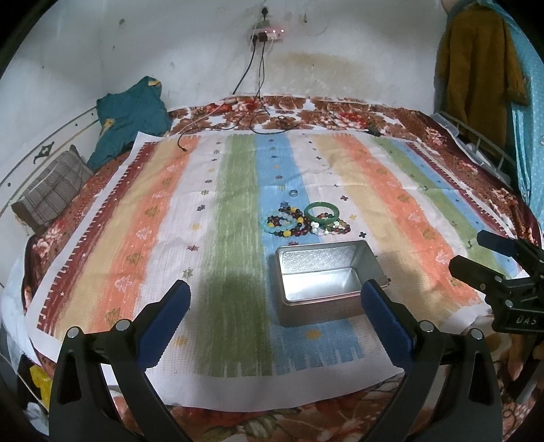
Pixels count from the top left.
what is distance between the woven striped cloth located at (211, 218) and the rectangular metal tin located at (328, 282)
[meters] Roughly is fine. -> 0.27 m
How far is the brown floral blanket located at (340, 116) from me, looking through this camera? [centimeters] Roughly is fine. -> 91 cm
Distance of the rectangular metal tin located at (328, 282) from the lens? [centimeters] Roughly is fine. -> 32 cm
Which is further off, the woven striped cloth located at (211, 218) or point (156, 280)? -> The woven striped cloth located at (211, 218)
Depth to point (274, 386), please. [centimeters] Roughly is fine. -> 19 cm
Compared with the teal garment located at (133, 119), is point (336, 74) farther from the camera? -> Yes
